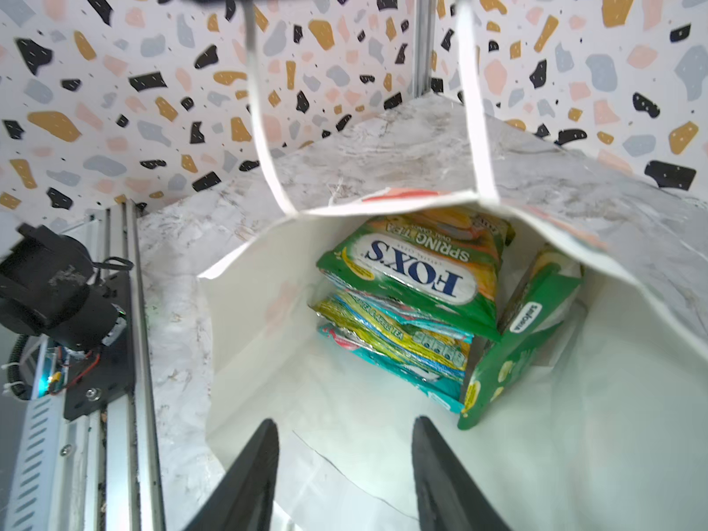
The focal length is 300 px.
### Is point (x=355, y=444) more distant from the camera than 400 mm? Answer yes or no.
No.

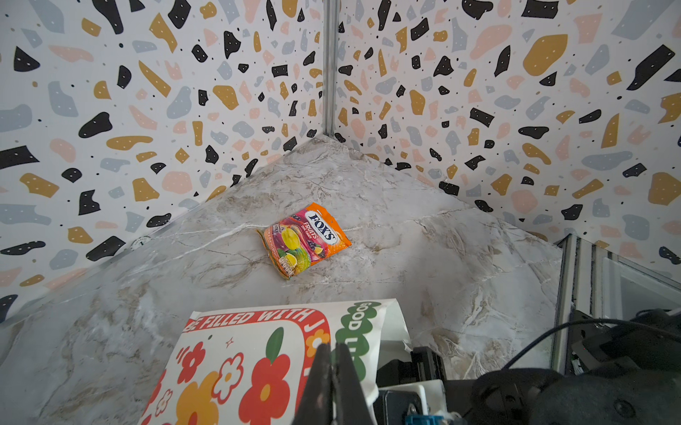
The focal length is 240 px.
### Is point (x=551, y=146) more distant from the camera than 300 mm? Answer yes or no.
Yes.

